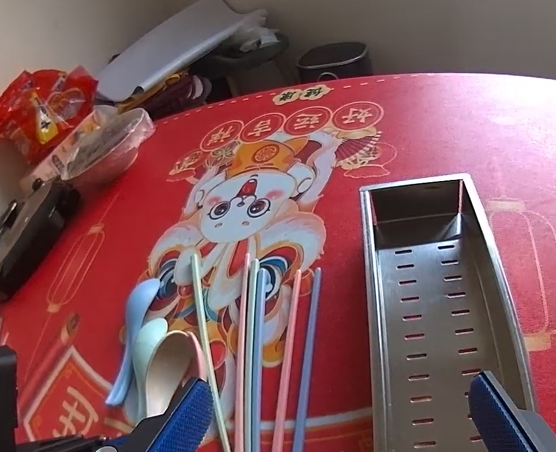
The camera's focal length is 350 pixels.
- Estimate depth: point (x=345, y=108). In centimetres, please. No need to be exact.
- 49 centimetres
- Please tell me the depth of point (x=348, y=431) as seen from the camera. In centimetres, please. No need to be exact.
- 20 centimetres
- whats closer to the camera point (x=428, y=349) or point (x=431, y=42)
- point (x=428, y=349)
- Can you tell if point (x=401, y=437) is more than 40 centimetres away from the camera?
- no
- How much distance separates the camera from point (x=401, y=333), in centimetres? No need to be exact.
- 23 centimetres
- Depth to point (x=329, y=8), please. In centimetres, please. No need to be exact.
- 106 centimetres
- I need the actual distance from point (x=401, y=333) to point (x=401, y=437), not the on-screen one. In centimetres, please. No need to be exact.
- 8 centimetres
